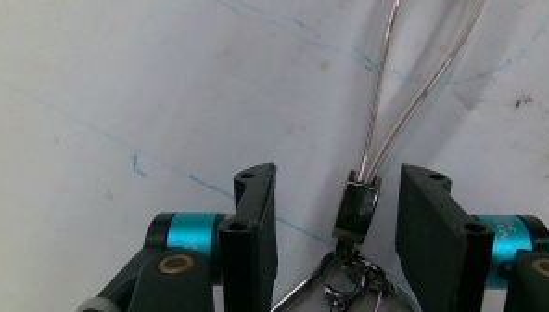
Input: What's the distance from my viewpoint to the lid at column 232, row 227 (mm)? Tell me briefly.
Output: I can't find the lid in this picture.
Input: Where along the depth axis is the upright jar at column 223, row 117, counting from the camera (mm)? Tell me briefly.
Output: I can't see the upright jar here.
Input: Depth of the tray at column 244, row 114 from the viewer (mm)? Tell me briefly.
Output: No tray in view, so I can't say.
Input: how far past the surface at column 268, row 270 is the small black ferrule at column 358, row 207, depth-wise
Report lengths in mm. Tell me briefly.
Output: It's 21 mm farther away.
